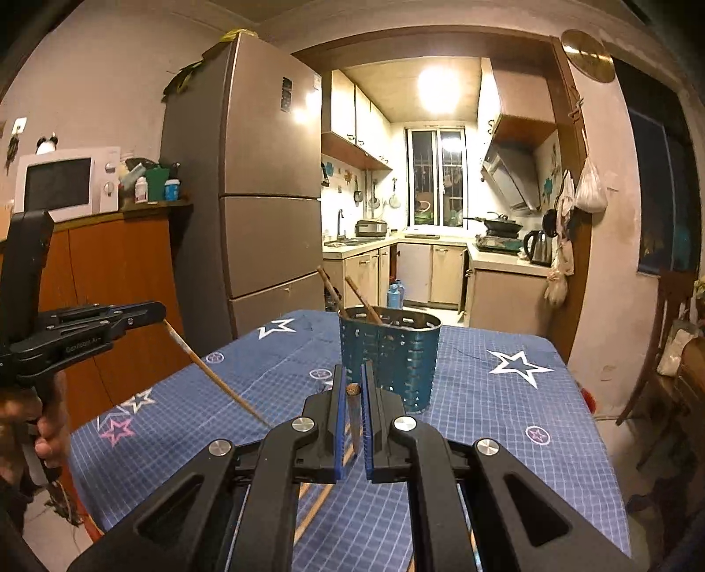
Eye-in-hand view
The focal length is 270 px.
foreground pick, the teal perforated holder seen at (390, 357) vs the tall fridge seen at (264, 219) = teal perforated holder
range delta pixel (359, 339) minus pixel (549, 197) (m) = -0.996
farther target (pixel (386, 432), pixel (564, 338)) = pixel (564, 338)
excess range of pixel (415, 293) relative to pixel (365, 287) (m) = 0.923
